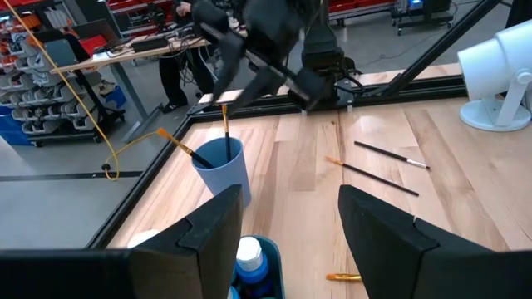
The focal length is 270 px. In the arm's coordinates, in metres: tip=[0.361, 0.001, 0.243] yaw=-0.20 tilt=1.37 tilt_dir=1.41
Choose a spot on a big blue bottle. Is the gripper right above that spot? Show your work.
Big blue bottle: at (252, 260)
Going straight down, the gripper lands: below the picture
Offset right in the picture: about -0.054 m
Offset up in the picture: about 0.083 m
Picture right, in the arm's axes = (cos(yaw), sin(yaw)) = (cos(-0.20), sin(-0.20)) = (0.980, -0.199)
Picture up, in the arm's axes = (-sin(yaw), cos(yaw)) = (0.199, 0.980)
Move = offset right * picture right + offset up * picture up = -0.054 * (0.980, -0.199) + 0.083 * (0.199, 0.980) = (-0.036, 0.092) m
New position = tip + move = (0.361, 0.001) + (-0.036, 0.092) = (0.325, 0.093) m
Length of the move = sqrt((-0.036)^2 + 0.092^2) = 0.099 m
Lined up (within 0.02 m)? 0.099 >= 0.02, so no
